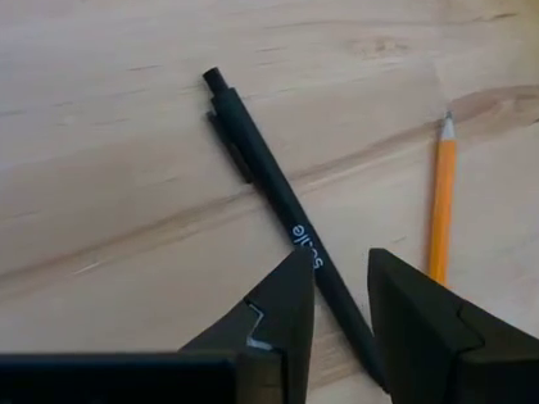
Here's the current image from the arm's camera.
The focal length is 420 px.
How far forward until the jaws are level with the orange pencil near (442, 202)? That'd be 3.1 in.
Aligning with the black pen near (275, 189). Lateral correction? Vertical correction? Move 0.8 in to the left and 0.1 in up to align with the black pen near (275, 189).
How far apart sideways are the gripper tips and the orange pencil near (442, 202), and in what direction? From here, 2.0 in to the right.
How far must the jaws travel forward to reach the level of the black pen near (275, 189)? Roughly 2.0 in ahead of the tips.
